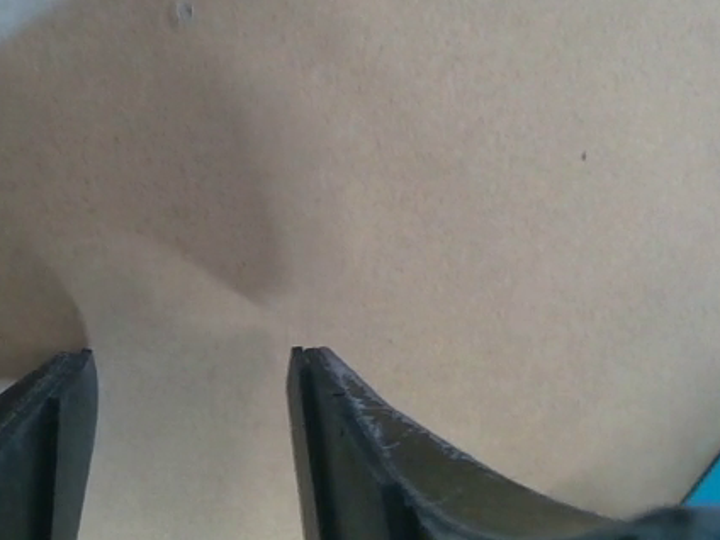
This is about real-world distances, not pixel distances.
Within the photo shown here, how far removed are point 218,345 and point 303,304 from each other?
0.022 meters

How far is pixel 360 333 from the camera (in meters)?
0.184

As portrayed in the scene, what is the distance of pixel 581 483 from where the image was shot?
264 mm

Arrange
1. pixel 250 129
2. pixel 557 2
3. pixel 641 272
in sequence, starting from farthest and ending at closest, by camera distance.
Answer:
pixel 641 272, pixel 557 2, pixel 250 129

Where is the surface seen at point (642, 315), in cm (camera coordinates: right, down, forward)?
(8.5, 1.3, 24.2)

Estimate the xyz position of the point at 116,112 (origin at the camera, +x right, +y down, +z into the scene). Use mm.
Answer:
(-46, -29, 130)

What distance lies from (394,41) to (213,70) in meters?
0.041

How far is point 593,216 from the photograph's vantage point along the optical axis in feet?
0.690

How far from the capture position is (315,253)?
166 mm

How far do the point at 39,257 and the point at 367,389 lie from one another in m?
0.067

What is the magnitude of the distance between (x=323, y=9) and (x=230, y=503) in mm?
122

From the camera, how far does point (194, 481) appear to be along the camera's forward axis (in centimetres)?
17.7

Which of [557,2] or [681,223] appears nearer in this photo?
[557,2]

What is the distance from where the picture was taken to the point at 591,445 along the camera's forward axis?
25.8 centimetres

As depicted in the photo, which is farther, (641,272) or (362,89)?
(641,272)

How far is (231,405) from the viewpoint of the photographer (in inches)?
6.79

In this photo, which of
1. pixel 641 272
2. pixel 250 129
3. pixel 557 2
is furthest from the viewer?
pixel 641 272

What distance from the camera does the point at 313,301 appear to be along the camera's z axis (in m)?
0.172

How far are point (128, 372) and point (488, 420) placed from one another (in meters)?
0.114

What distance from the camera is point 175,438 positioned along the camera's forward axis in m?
0.168

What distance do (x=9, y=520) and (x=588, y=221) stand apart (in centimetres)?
16.9

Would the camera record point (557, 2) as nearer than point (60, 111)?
No

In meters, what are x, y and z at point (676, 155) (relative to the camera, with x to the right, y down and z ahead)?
(0.086, -0.032, 0.218)
